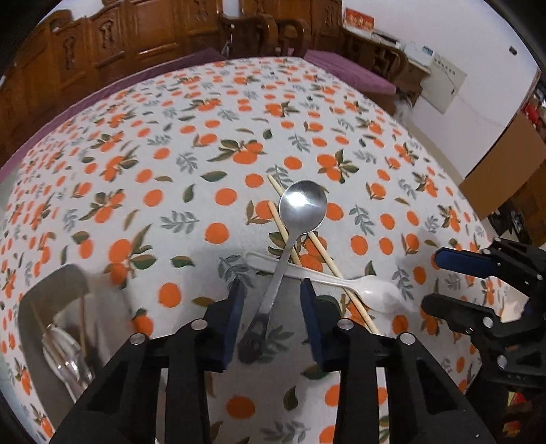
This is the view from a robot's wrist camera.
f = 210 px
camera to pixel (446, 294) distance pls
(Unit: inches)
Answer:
Pixel (446, 294) appears at a camera distance of 7.0 in.
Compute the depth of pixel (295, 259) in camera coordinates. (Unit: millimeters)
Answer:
From the viewpoint of this photo, pixel (295, 259) is 178 mm away.
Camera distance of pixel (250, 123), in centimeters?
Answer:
Pixel (250, 123) appears at a camera distance of 26.3 cm.
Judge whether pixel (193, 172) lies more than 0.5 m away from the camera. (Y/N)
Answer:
N.
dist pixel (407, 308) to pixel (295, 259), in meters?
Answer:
The straight-line distance between pixel (407, 308) and pixel (295, 259) is 0.126 m.
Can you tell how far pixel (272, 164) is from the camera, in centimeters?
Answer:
Along the camera's viewing axis, pixel (272, 164) is 22.8 cm out.
